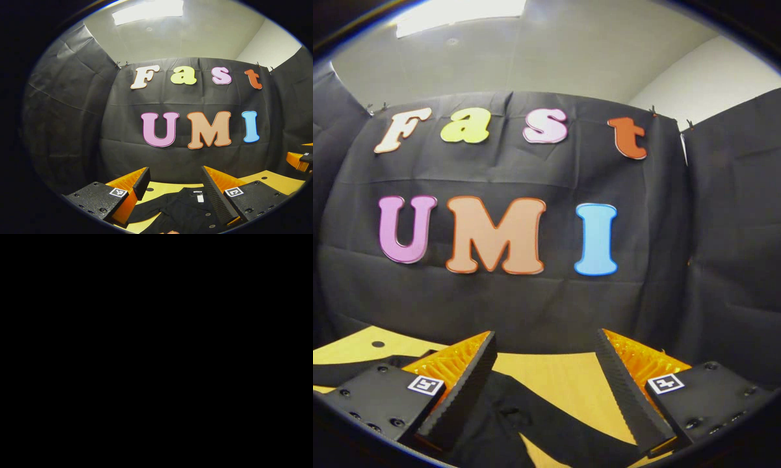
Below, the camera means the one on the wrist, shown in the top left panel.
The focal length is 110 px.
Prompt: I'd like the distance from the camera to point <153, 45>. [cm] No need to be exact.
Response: Approximately 170 cm.

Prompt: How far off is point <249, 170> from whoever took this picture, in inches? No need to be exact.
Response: Approximately 19 in.

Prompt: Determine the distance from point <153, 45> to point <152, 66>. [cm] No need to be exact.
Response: Approximately 128 cm.

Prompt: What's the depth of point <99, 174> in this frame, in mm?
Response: Approximately 705 mm.

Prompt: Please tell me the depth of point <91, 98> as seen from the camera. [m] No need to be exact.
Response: Approximately 0.77 m.

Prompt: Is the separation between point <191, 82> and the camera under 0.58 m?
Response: No.

